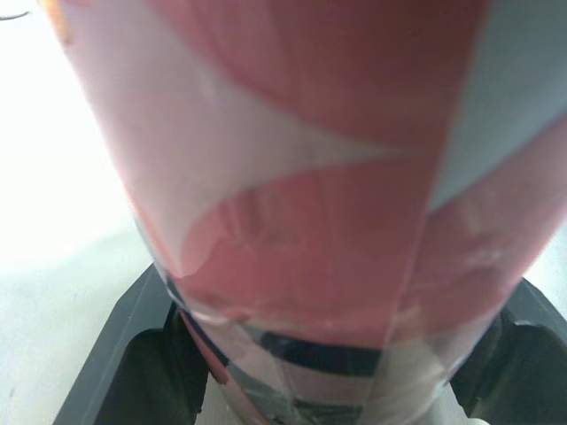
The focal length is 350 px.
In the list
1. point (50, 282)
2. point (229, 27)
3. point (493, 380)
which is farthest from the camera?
point (50, 282)

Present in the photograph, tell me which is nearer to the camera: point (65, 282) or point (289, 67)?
point (289, 67)

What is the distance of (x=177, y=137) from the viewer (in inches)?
2.16

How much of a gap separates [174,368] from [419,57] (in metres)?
0.067

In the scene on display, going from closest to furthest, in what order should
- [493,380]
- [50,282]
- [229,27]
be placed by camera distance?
[229,27], [493,380], [50,282]

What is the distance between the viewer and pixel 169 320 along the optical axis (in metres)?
0.064

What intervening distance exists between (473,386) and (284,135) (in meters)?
0.062

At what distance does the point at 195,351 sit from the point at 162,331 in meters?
0.011

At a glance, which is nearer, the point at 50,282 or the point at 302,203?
the point at 302,203

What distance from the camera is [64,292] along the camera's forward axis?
10.4cm

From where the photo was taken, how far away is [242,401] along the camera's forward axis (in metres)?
0.067

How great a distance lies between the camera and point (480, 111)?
0.167 feet

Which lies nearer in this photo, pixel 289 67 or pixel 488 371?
pixel 289 67

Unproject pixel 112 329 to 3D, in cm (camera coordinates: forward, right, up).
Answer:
(6.2, -3.1, -2.1)

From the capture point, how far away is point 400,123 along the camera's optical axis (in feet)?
0.155

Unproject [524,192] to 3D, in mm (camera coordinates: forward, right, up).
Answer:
(68, 48, 4)

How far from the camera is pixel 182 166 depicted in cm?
5.7

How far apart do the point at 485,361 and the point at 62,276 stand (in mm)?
116

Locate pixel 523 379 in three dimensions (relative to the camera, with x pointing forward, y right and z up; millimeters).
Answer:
(62, 43, -30)

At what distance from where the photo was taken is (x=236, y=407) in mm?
71

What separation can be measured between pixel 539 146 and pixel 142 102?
0.224ft

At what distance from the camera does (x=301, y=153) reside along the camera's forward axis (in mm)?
49

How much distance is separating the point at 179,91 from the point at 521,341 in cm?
7.1
